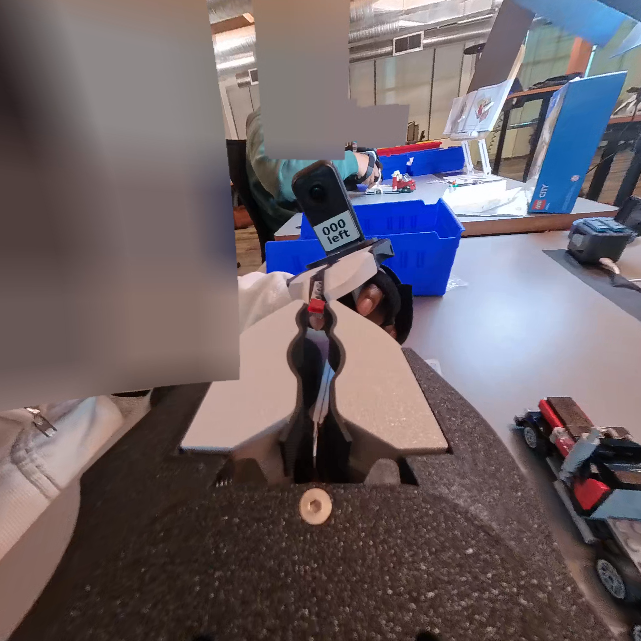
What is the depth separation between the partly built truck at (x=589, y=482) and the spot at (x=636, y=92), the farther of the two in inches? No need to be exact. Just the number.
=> 72
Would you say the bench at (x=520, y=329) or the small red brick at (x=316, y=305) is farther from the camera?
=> bench
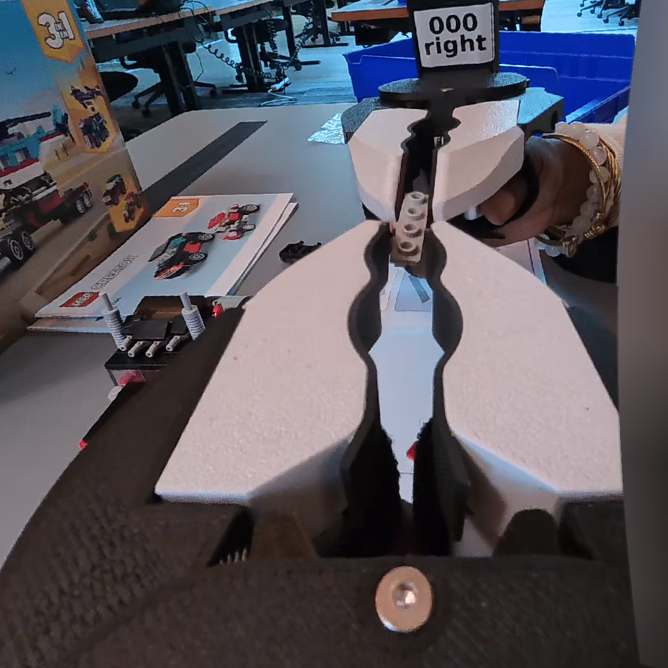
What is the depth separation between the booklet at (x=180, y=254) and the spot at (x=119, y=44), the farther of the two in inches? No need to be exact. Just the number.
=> 72
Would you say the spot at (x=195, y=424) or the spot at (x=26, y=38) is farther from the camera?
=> spot at (x=26, y=38)
